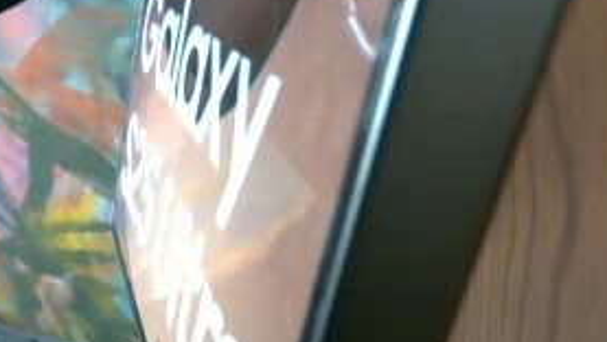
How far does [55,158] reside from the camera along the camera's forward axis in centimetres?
110.8

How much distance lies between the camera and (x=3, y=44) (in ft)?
3.156

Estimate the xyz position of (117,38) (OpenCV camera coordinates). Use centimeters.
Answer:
(-24.4, -17.5, 91.9)

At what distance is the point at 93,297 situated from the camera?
137.6 cm

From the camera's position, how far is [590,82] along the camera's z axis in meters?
0.552

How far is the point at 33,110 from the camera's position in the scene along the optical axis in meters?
1.043

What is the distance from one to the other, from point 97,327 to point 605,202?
1200mm

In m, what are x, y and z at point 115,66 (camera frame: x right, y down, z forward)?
(-0.256, -0.143, 0.951)

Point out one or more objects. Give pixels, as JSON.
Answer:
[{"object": "phone", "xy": [323, 134]}]

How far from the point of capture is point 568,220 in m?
0.477

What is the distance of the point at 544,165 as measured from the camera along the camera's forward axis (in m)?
0.526

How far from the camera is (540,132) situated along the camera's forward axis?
21.69 inches
